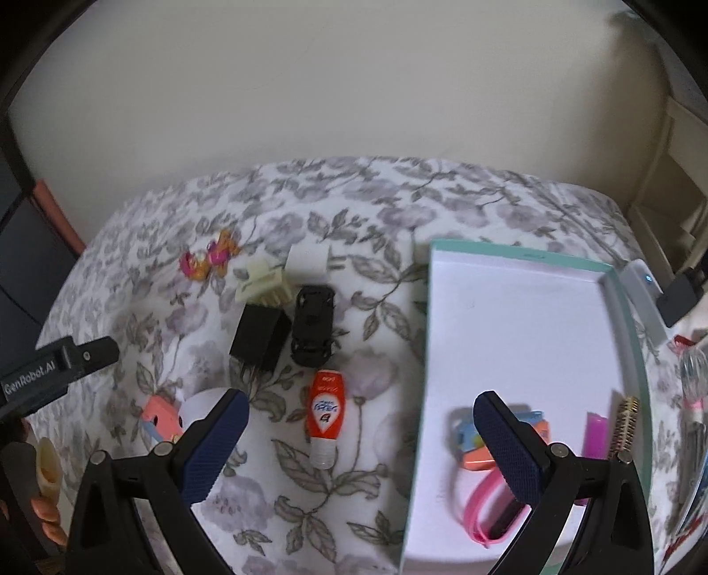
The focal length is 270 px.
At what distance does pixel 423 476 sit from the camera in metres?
0.169

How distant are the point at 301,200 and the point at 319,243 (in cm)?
10.3

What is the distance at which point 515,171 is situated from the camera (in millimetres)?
353

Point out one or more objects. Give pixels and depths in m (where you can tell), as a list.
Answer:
- black box [259,335]: 0.219 m
- teal-rimmed white tray [522,309]: 0.227 m
- cream clip [263,283]: 0.249 m
- white power strip [642,300]
- gold case [623,424]
- black toy car [315,324]: 0.224 m

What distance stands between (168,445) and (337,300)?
20.8 cm

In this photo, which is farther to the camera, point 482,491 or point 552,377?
point 552,377

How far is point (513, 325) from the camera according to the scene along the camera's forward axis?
0.723ft

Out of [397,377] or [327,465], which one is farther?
[397,377]

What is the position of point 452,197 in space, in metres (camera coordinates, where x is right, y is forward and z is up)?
(0.123, 0.323, 0.151)

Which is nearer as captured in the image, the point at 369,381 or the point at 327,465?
the point at 327,465

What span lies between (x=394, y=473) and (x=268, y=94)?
0.551 m

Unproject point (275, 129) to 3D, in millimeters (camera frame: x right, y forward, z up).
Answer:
(-153, 398, 331)

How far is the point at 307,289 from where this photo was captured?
240mm

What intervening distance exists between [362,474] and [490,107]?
49.6 cm

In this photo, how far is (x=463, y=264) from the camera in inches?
10.22

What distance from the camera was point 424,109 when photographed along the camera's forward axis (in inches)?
13.02

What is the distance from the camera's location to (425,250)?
0.280 m

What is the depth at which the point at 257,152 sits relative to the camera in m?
0.440
